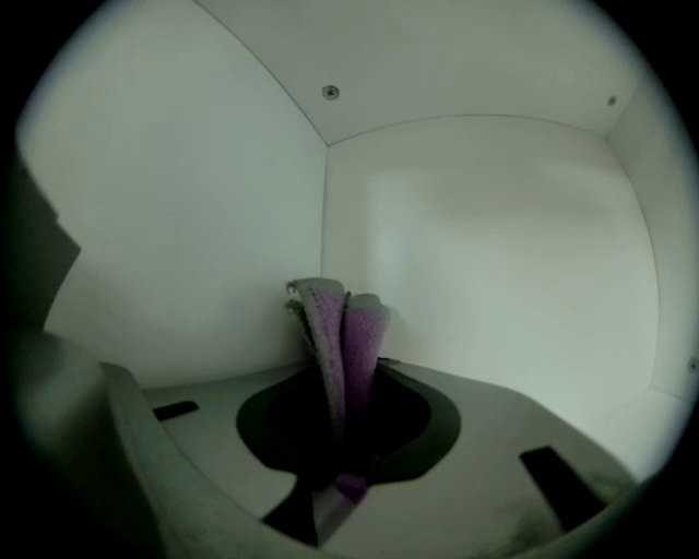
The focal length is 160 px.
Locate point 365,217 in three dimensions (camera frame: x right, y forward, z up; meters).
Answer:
(0.013, 0.139, 0.052)

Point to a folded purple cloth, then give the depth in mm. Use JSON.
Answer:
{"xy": [347, 322], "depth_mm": 88}

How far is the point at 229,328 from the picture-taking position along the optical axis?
2.65 inches

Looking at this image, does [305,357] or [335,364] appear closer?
[335,364]

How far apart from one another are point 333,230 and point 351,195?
0.038m

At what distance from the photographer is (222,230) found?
67 mm

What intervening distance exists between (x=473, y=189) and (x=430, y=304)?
3.91 inches

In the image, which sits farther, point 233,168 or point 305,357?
point 305,357

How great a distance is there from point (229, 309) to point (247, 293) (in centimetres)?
1.3

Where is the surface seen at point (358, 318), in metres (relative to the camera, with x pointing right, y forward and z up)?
(0.004, 0.088, -0.023)

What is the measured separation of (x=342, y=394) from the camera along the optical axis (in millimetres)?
78

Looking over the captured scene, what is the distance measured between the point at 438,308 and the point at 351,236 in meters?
0.092

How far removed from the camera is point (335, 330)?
0.082 m

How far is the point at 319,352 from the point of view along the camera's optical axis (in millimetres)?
77

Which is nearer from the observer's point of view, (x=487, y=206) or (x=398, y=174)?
(x=487, y=206)

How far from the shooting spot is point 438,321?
108 millimetres

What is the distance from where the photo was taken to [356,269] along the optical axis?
0.137m

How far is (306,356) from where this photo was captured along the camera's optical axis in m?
0.127
